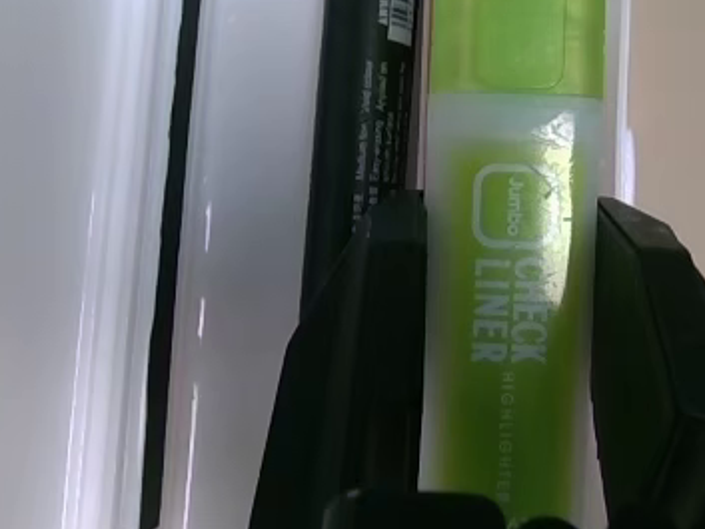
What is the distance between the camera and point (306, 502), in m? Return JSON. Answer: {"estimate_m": 0.071}
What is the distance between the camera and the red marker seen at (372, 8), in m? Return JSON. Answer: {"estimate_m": 0.142}
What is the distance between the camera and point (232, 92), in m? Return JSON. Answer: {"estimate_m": 0.158}
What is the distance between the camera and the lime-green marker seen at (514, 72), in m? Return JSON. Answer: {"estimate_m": 0.102}
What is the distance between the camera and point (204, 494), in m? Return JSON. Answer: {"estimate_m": 0.155}
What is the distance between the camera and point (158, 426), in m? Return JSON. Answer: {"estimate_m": 0.155}
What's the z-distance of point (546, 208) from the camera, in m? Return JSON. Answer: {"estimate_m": 0.103}
